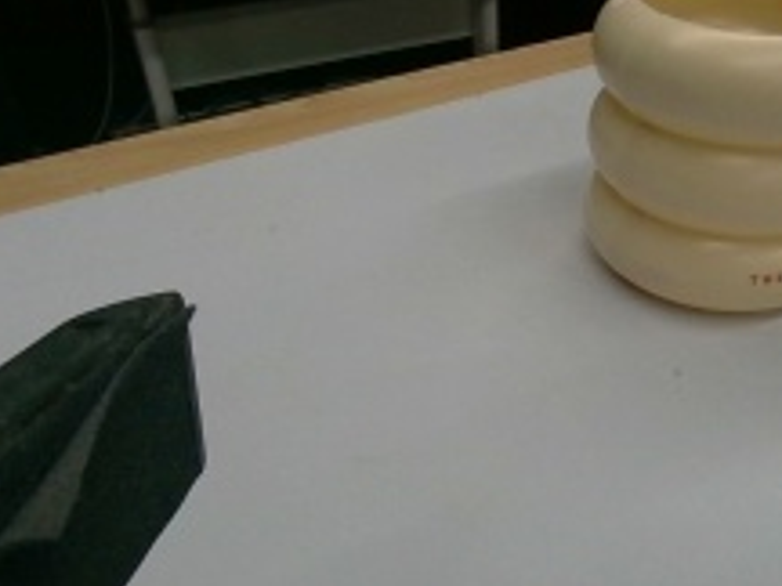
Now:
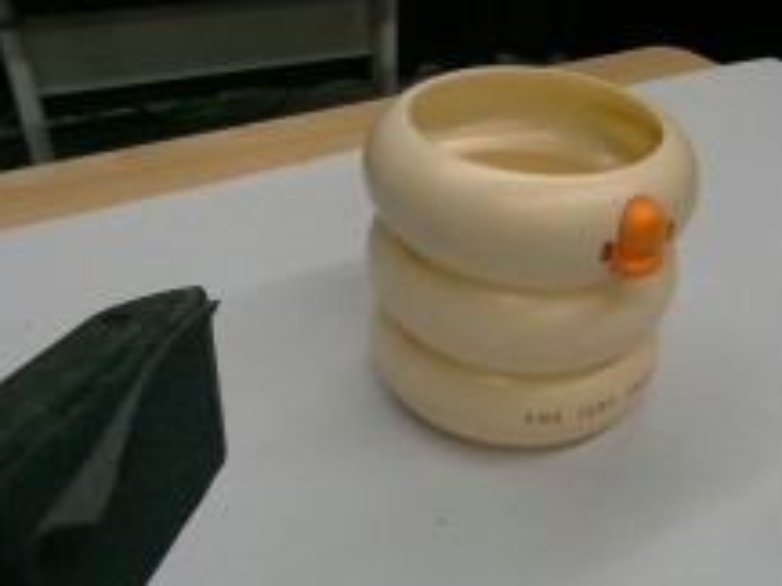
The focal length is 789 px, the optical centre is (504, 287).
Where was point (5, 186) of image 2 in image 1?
[211, 128]
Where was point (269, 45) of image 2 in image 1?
[377, 30]
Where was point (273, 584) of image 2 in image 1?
[534, 420]
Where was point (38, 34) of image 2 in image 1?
[169, 31]
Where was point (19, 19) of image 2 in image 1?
[153, 19]
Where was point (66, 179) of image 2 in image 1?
[262, 121]
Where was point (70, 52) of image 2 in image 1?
[197, 46]
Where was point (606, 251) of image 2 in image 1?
out of view
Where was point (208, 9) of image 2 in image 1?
out of view
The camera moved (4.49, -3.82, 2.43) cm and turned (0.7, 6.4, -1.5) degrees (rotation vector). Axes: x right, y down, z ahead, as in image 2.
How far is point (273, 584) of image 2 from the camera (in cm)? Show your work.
Match in image 1: (534, 420)
Lens distortion: small
With the camera's turn undone = (534, 420) rotated by (-0.7, -6.4, 1.5) degrees = (442, 430)
Shift in x = 442 - 273 = 169 px
Pixels from centre = 442 - 504 = -62 px
Depth = (focal length · move right - pixels from centre · move ahead) / shift = (789 · 4.49 - (-62) · 2.43) / 169 = (3542.61 - (-150.66)) / 169 = 3693.27 / 169 = 21.9 cm
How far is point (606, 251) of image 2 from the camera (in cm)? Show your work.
Match in image 1: out of view, so can't triangulate
Depth by eye ≈ 21.1 cm
